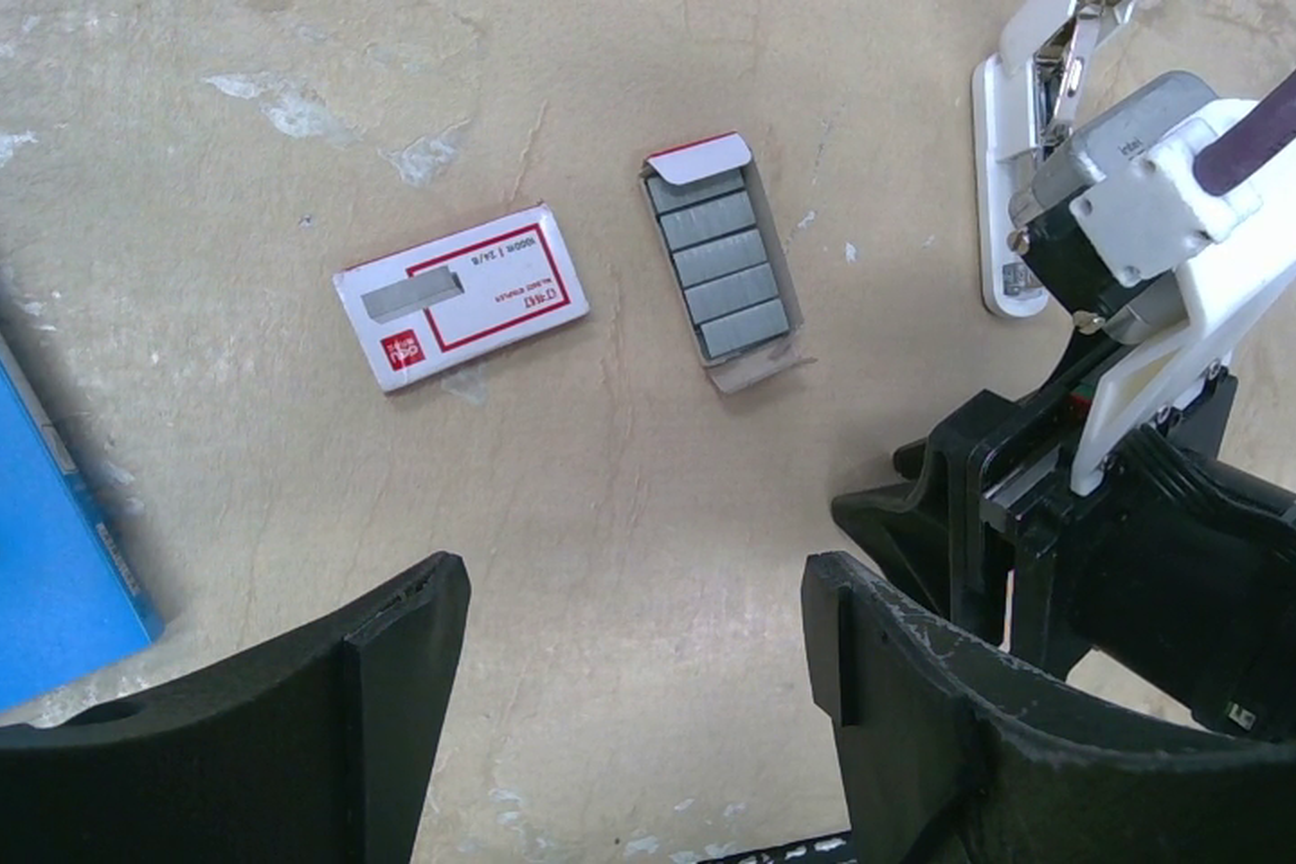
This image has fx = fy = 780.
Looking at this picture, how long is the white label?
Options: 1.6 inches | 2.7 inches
2.7 inches

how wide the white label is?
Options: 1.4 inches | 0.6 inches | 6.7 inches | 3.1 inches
1.4 inches

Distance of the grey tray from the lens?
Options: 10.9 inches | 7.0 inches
10.9 inches

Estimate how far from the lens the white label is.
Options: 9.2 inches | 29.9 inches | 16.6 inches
9.2 inches

